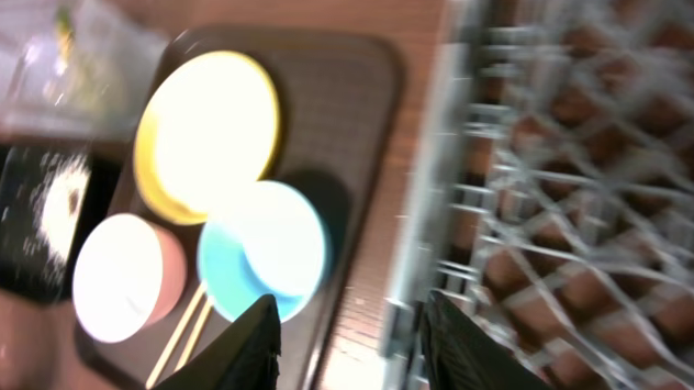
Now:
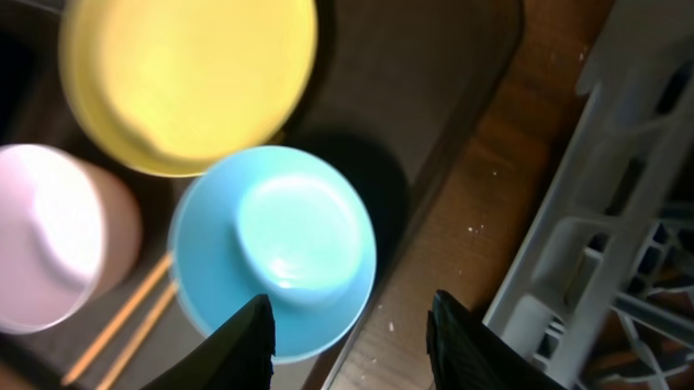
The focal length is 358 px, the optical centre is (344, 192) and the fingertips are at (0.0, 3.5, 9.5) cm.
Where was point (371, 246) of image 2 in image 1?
[325, 242]
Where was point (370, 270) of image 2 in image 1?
[326, 260]
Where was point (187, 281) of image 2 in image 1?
[216, 295]
